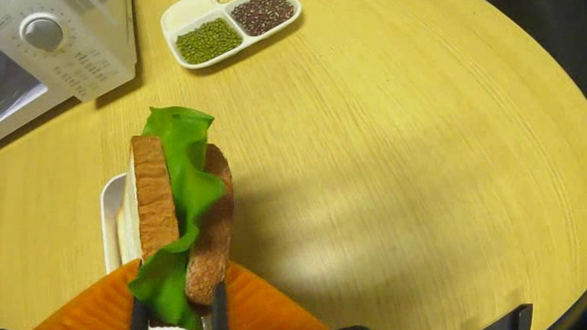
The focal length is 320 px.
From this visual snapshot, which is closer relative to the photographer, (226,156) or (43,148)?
(226,156)

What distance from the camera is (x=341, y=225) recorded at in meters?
0.222

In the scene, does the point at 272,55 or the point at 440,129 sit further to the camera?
the point at 272,55

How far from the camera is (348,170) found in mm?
239

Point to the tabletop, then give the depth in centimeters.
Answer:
(409,141), 23.9 centimeters

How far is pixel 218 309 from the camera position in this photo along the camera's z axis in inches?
3.92

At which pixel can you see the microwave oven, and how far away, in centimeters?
[16,34], 18.4 centimeters

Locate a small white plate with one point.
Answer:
[110, 205]

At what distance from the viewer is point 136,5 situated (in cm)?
40.5

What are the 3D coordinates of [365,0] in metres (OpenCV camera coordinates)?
(0.101, -0.203, 0.313)

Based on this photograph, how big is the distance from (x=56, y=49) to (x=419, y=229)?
37.0cm

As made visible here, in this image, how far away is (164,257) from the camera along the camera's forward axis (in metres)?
0.105

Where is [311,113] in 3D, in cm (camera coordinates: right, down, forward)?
(1.6, -4.8, 26.5)

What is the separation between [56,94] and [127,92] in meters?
0.105

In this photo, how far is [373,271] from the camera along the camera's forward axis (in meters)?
0.204

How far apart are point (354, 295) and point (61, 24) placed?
1.173 ft

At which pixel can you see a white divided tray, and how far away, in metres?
[230,20], 0.318 metres

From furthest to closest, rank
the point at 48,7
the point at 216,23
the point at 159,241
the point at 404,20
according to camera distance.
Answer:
the point at 216,23, the point at 404,20, the point at 48,7, the point at 159,241

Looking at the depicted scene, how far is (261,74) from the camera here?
0.294m

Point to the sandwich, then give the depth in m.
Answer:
(180,215), 0.118 m

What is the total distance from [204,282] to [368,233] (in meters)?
0.136

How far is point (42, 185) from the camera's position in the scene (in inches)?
11.34
